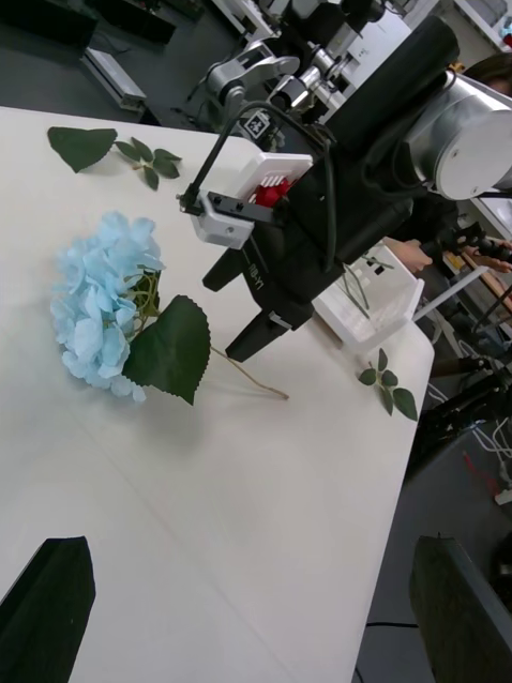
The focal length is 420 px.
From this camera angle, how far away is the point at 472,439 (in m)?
2.92

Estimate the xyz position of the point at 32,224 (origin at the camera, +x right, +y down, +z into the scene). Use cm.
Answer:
(-23.8, -12.5, 44.2)

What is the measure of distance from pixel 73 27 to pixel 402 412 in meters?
2.84

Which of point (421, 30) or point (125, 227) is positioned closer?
point (421, 30)

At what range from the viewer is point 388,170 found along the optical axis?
31.1 cm

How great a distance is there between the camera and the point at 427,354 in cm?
98.8

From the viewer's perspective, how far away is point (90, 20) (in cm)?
240.4

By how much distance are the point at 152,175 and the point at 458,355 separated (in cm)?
362.6

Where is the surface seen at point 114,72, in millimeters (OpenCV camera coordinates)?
(-834, -1586, 2439)

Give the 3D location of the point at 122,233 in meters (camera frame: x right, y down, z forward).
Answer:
(-0.120, -0.097, 0.376)

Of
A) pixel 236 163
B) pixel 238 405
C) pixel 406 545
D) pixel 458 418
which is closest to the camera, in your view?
pixel 238 405

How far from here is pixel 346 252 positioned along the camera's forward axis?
346 millimetres

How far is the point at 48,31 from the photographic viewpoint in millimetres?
2300

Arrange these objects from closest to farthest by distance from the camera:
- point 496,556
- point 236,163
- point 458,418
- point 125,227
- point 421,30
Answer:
point 421,30 → point 125,227 → point 236,163 → point 458,418 → point 496,556

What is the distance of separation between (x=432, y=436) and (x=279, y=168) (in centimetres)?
77.4

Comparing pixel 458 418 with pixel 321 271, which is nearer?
pixel 321 271

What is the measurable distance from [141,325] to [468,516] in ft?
8.17

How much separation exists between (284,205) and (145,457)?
0.25 meters

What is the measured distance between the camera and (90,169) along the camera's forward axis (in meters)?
0.57

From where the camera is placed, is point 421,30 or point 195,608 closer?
point 421,30

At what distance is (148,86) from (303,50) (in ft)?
4.38

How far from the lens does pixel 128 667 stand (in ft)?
0.89

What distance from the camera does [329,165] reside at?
1.052 feet
